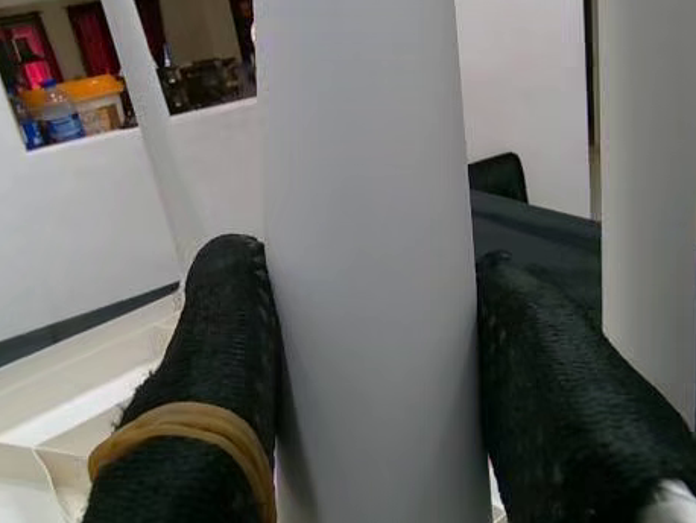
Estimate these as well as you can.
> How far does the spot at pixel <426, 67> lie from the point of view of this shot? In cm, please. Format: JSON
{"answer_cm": 7.9}
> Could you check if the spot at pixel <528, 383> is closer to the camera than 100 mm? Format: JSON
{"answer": true}
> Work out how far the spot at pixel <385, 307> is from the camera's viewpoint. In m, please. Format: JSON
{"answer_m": 0.079}
